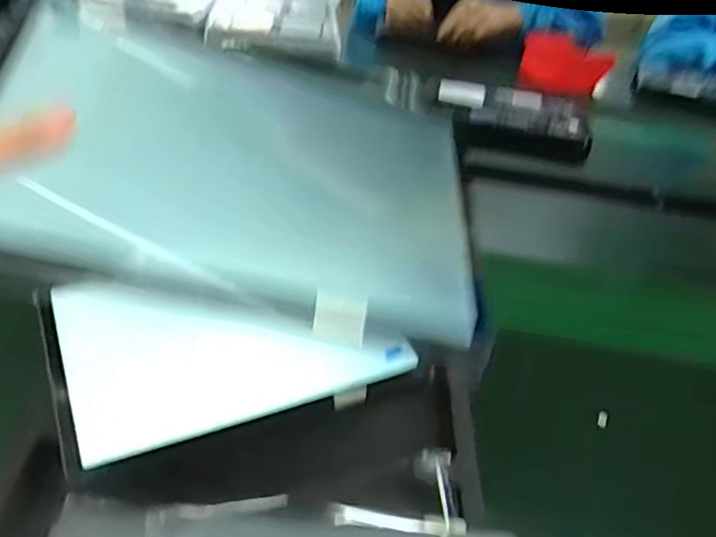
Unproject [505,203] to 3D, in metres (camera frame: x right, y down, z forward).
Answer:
(0.271, -0.121, 1.150)

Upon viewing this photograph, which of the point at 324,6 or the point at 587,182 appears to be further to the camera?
the point at 324,6

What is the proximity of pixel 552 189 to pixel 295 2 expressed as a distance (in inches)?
30.42

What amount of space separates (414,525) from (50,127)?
0.280 meters

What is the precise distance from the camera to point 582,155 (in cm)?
97.6

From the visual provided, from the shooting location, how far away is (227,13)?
125.3 cm

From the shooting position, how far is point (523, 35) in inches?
52.50

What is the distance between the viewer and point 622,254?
1103 millimetres

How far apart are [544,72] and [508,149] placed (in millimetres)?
329

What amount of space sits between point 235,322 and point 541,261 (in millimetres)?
819

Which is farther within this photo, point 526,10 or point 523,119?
point 526,10

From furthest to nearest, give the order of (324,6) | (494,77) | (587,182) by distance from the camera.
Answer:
(324,6)
(494,77)
(587,182)

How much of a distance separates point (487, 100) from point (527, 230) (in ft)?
0.827

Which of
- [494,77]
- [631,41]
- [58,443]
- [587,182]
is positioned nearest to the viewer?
[58,443]

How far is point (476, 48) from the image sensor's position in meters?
1.328

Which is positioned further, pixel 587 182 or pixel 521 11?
pixel 521 11

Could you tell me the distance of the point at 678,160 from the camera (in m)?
1.448

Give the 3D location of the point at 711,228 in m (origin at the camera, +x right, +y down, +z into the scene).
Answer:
(0.874, -0.098, 1.569)

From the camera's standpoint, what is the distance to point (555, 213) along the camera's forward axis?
1.108 metres

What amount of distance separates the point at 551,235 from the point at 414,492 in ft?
2.704

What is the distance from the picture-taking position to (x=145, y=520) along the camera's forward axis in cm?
32.5

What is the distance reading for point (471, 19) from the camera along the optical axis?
1331mm

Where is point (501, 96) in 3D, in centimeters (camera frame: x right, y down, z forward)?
(24.8, -29.8, 107.8)
